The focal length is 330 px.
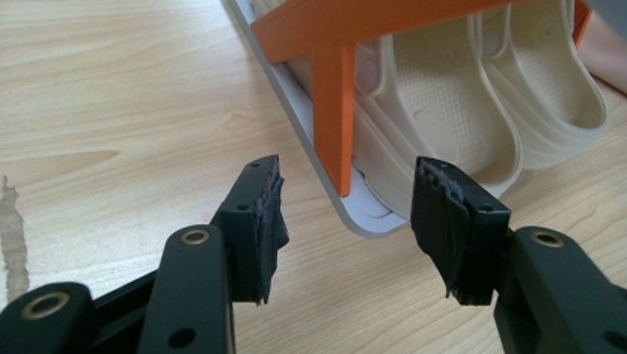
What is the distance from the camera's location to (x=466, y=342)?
0.200 meters

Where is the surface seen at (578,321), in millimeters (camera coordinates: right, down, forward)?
(40, 22, 49)

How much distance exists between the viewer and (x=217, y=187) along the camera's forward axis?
196mm

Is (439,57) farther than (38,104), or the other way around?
(439,57)

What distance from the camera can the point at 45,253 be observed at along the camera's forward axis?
0.159 metres

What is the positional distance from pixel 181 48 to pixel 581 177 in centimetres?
35.2

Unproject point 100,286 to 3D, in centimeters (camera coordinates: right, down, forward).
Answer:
(-10.4, 5.4, 15.9)

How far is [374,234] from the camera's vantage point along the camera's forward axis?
0.203 meters

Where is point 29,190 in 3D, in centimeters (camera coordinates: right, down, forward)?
(-14.7, 0.7, 16.8)

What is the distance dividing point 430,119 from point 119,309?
19.5cm

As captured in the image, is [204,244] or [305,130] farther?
[305,130]

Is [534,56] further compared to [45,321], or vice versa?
[534,56]

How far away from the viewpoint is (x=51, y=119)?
0.609 ft

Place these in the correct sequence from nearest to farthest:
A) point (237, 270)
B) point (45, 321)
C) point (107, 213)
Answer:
point (45, 321) < point (237, 270) < point (107, 213)

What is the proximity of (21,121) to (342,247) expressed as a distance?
0.196m

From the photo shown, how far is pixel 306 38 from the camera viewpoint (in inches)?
7.01

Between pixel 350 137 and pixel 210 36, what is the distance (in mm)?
140

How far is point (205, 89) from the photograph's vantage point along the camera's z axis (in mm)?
222

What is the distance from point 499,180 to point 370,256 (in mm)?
87

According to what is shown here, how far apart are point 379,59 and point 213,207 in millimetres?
123

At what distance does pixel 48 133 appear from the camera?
18.2 centimetres

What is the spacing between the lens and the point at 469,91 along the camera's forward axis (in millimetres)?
209

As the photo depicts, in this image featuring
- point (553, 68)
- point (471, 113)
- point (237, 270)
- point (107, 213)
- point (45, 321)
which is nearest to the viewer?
point (45, 321)
